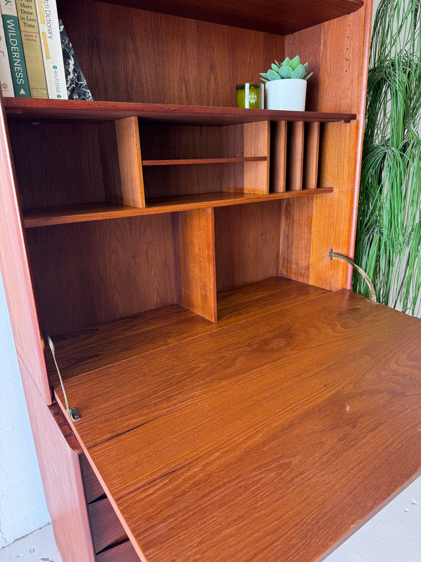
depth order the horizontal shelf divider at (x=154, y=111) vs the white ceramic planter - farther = the white ceramic planter
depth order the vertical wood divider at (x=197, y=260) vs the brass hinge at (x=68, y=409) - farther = the vertical wood divider
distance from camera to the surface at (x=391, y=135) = 1.54 m
